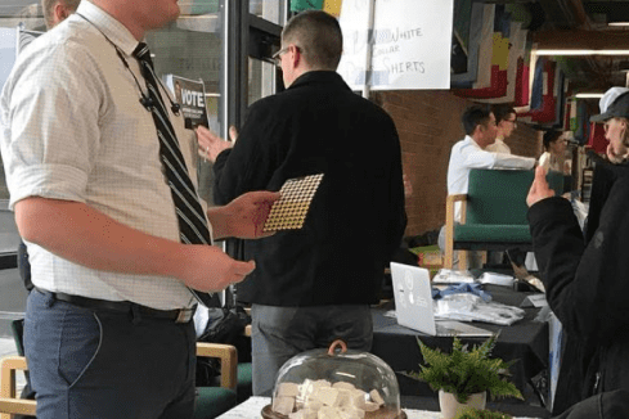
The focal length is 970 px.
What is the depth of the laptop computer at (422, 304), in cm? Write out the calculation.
Edges: (391, 262), (462, 336)
Actual size ≈ 37.3 cm
Size in pixels = sqrt((462 - 391)^2 + (336 - 262)^2) = 103 px
Distance = focal length * actual size / size in pixels = 970 * 37.3 / 103 = 351.3 cm
